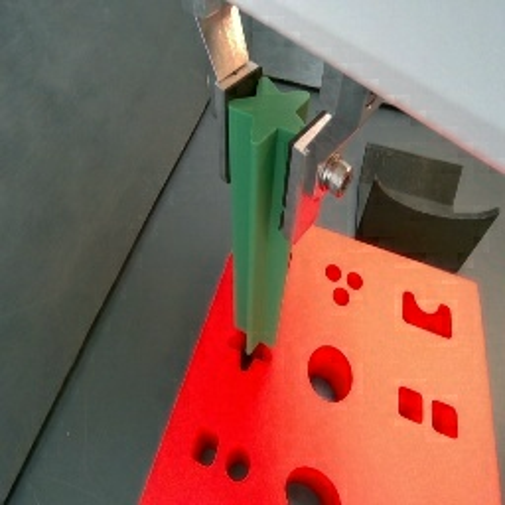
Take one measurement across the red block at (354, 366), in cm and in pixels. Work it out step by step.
Actual span ≈ 24.1 cm
Opposite edges: (190, 366), (486, 366)
Span in pixels = 486 − 190 = 296 px
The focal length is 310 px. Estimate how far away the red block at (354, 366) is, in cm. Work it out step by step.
Distance from the camera = focal length × actual span ÷ span in pixels = 310 × 24.1 ÷ 296 = 25.2 cm
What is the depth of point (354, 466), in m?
0.215
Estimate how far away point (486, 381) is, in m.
0.245
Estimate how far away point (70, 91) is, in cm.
34.0
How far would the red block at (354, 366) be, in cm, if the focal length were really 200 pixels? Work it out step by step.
Distance from the camera = focal length × actual span ÷ span in pixels = 200 × 24.1 ÷ 296 = 16.3 cm
